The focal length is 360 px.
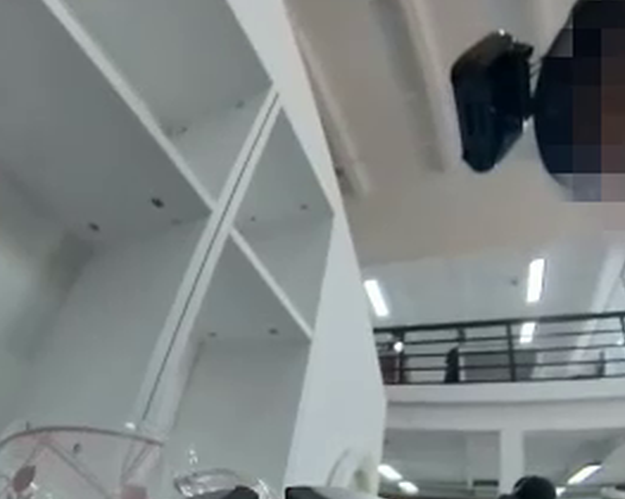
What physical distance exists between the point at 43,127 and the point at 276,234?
53.7cm

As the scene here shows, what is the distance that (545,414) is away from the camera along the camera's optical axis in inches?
121.76

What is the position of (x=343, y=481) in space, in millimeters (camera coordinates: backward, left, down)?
(-1198, -140, 873)

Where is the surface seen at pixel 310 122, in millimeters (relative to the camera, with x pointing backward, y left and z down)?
(-1497, 3, -529)

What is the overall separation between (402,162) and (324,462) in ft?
16.683

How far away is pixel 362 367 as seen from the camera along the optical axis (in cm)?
173.4

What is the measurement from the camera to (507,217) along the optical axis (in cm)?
503.8

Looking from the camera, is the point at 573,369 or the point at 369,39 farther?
the point at 369,39

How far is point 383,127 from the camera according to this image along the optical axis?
5215mm

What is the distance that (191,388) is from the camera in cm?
59.5

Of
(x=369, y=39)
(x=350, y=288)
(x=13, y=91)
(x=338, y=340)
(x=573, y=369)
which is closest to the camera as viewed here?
(x=13, y=91)

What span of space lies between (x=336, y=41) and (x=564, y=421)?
4947mm

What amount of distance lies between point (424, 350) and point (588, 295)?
241.0cm

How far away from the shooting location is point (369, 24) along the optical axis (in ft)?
13.715

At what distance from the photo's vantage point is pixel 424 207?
566.5 centimetres

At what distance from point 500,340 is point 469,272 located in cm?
123.4

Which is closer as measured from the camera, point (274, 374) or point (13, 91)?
point (13, 91)

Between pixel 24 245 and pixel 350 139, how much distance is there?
5397 millimetres

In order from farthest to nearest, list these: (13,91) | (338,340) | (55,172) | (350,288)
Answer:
(350,288) → (338,340) → (55,172) → (13,91)

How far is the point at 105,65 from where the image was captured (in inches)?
10.97

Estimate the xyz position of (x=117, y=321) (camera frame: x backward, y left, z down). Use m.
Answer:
(-0.331, 0.200, 0.070)

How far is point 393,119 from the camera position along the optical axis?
509.8 centimetres

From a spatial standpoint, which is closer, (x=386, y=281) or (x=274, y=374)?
(x=274, y=374)
